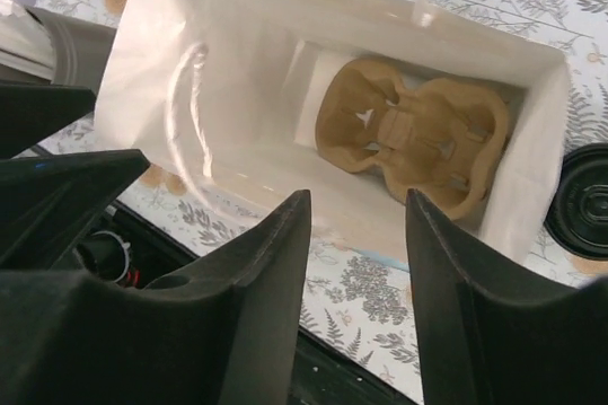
> The carrier doesn't move. Which direction in the frame, up or down, does the coffee have to travel to reach it?
up
> which way from the coffee are the jaws in the image, right or left?
left
> Does the carrier have to move left or right to be centred horizontally in the picture?
left
